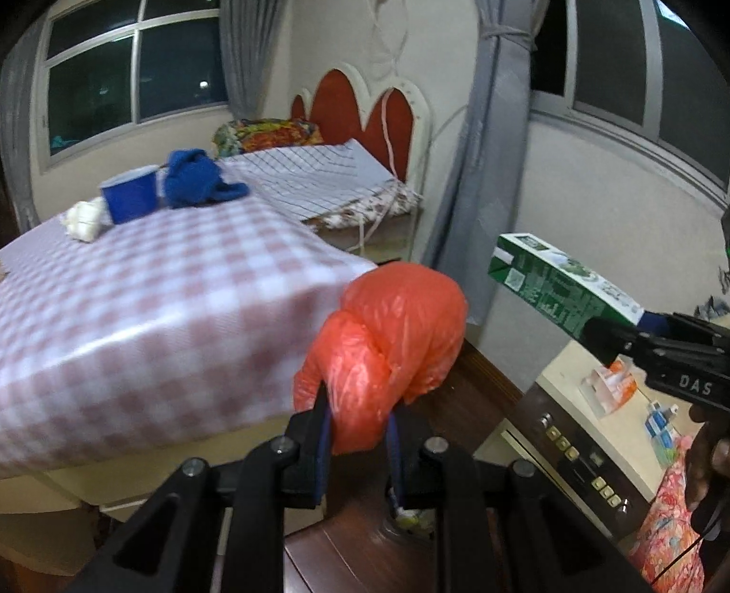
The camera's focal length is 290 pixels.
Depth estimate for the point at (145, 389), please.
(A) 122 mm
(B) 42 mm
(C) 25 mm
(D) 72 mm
(A)
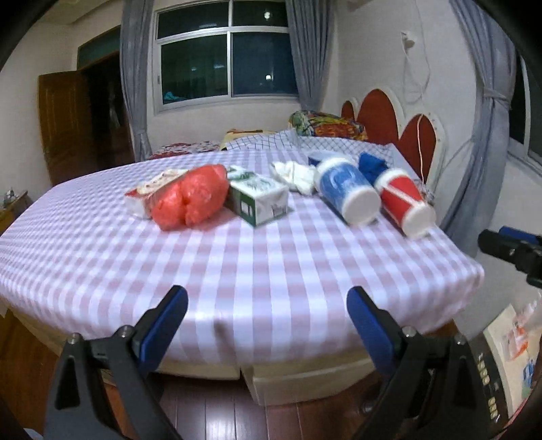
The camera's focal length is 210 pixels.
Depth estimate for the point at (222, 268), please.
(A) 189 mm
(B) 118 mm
(A)
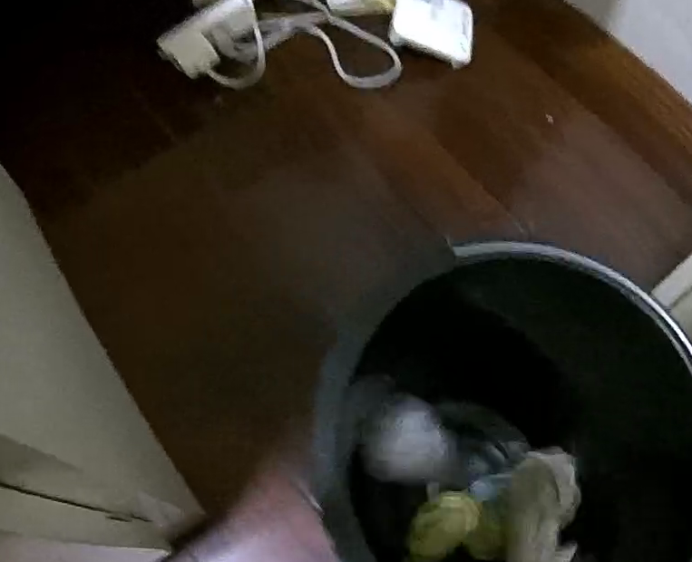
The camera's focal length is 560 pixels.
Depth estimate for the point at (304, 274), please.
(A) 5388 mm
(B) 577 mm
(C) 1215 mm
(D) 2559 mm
(B)
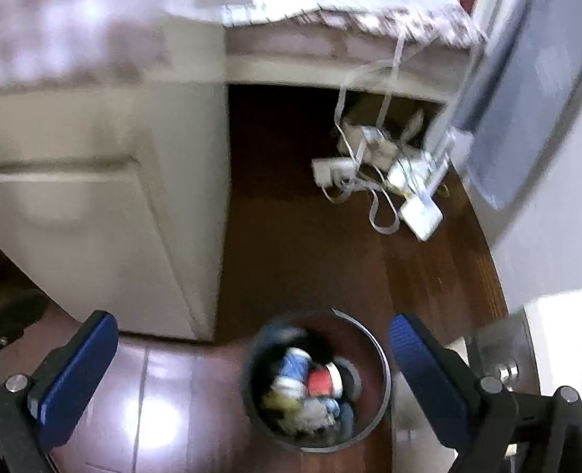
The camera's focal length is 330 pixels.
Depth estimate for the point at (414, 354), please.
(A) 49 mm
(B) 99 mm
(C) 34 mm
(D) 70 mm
(B)
